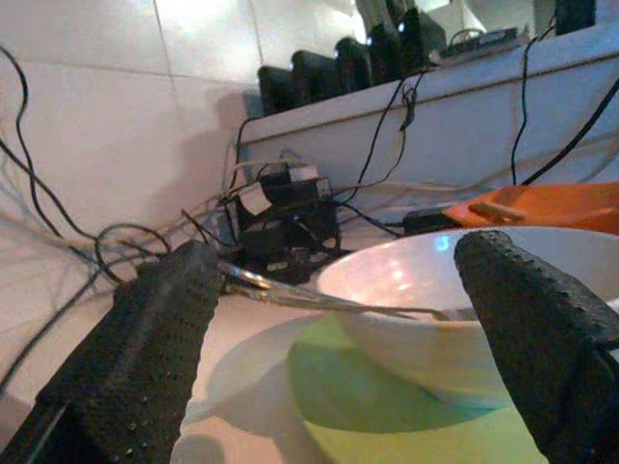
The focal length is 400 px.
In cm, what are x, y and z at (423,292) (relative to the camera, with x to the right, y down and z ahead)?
(7.6, 4.0, 26.9)

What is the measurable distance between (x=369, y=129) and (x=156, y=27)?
1.375 feet

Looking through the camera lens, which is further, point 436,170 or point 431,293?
point 436,170

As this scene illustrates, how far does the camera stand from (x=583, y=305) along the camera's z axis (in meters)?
0.064

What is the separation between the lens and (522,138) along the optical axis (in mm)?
534

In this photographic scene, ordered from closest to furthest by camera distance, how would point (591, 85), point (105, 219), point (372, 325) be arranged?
point (372, 325) < point (591, 85) < point (105, 219)

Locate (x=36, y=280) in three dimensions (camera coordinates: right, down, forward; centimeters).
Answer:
(-36.5, 5.9, 50.4)

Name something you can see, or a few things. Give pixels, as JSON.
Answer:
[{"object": "white bowl", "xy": [436, 318]}]

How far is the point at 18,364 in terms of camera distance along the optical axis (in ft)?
1.271

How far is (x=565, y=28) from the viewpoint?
20.52 inches

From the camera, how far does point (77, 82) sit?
56.0 cm

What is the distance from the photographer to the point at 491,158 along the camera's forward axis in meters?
0.560

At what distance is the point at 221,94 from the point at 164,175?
23.2 centimetres

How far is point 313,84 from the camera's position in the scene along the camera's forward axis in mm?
742

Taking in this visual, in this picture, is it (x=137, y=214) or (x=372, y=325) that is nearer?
(x=372, y=325)

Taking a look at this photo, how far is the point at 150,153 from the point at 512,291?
673 millimetres

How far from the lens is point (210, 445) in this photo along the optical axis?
0.747 ft

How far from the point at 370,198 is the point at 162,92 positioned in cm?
41.4
